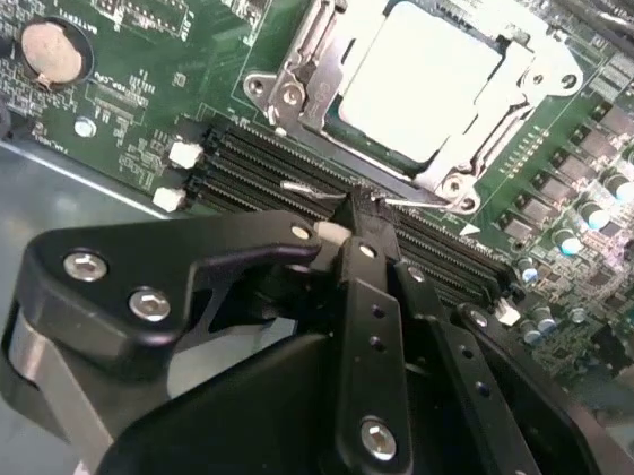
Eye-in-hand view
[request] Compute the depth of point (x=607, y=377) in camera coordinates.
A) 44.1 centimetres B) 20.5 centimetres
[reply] B
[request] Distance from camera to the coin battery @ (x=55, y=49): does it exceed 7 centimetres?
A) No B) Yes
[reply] B
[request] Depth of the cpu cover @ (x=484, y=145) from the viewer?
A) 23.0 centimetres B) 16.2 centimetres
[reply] B
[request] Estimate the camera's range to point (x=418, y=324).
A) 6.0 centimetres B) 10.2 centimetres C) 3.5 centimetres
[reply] B
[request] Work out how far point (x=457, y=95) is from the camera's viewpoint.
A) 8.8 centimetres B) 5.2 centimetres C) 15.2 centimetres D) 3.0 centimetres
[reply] C
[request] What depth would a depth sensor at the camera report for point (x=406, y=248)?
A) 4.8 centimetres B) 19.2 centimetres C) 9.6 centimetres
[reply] B
